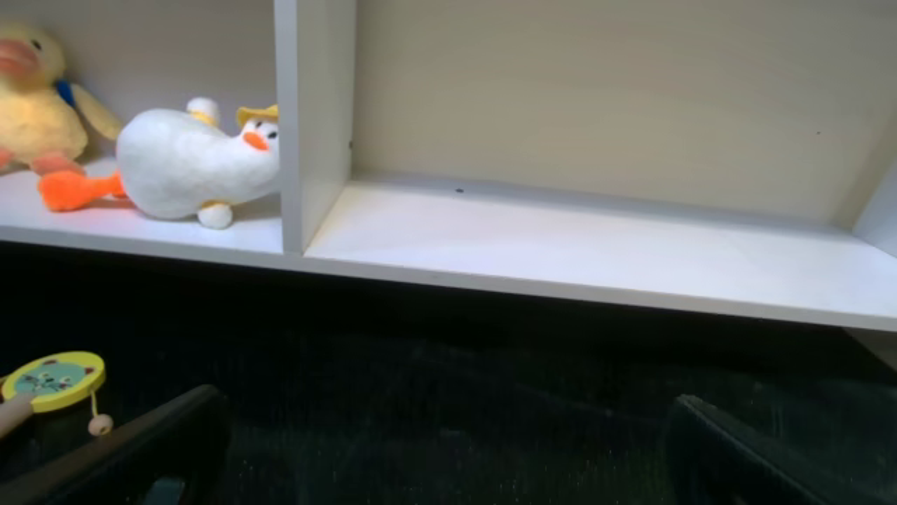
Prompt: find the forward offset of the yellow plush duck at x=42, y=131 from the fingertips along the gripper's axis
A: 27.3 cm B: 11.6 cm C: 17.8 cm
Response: A

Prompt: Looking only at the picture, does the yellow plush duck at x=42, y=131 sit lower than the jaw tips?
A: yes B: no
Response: B

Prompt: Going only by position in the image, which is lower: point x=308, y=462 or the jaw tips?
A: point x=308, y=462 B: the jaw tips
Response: A

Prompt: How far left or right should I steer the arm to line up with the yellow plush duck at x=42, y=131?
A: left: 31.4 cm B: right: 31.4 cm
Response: A

